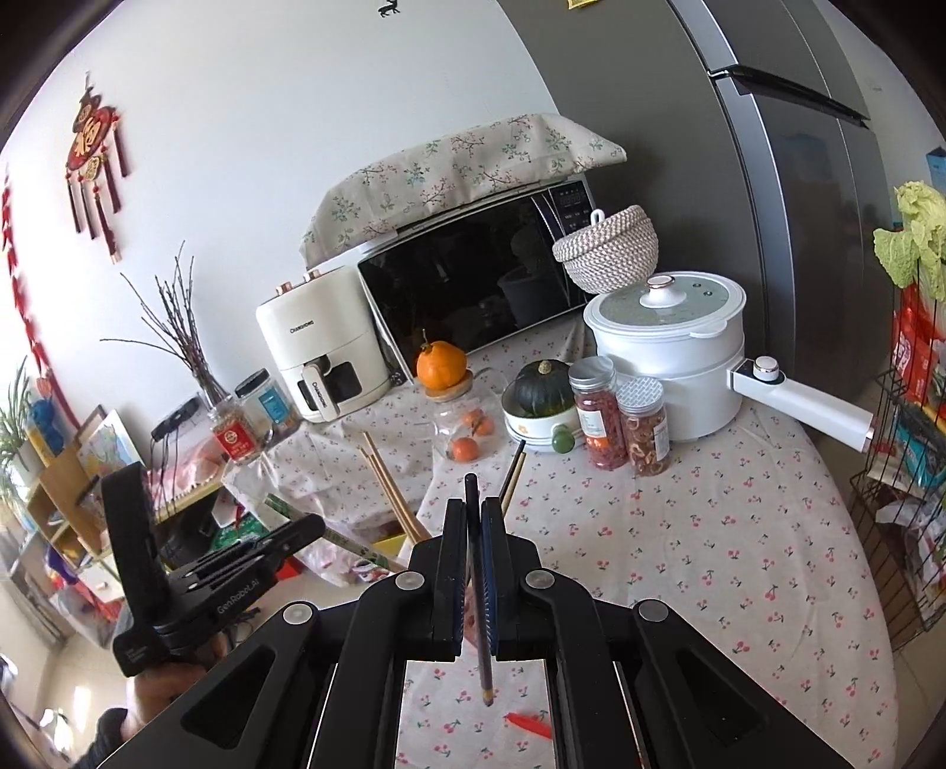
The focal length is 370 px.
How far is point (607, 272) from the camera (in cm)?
47.7
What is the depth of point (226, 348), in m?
0.839
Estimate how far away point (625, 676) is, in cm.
6.1
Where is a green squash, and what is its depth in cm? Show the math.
Location: (543, 391)
Opposite edges: (538, 361), (547, 416)
Size in the image = √((547 − 538)² + (416 − 361)²) = 56 px
Physical size ≈ 8.5 cm
Depth = focal length × physical size ÷ size in the image = 370 × 8.5 ÷ 56 = 56.2 cm
